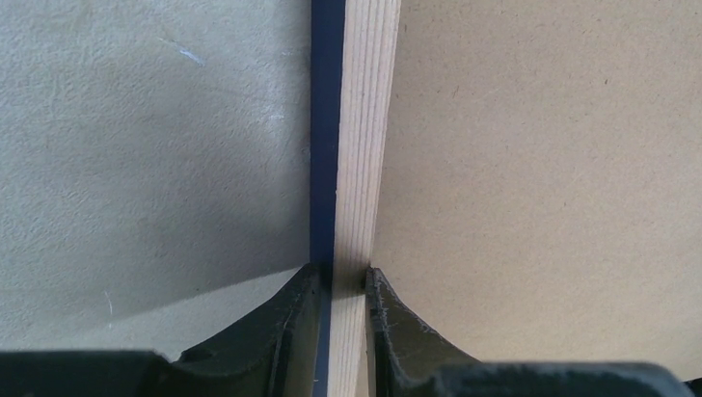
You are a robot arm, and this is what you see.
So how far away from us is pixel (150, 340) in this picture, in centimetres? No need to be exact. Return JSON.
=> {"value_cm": 14}
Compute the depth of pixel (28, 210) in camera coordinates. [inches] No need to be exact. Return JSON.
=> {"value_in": 4}
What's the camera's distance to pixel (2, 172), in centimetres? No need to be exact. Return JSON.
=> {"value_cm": 9}
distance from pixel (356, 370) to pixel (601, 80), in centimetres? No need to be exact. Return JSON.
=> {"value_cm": 15}
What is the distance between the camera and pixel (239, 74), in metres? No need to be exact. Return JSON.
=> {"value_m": 0.11}
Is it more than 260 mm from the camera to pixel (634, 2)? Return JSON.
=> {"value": false}
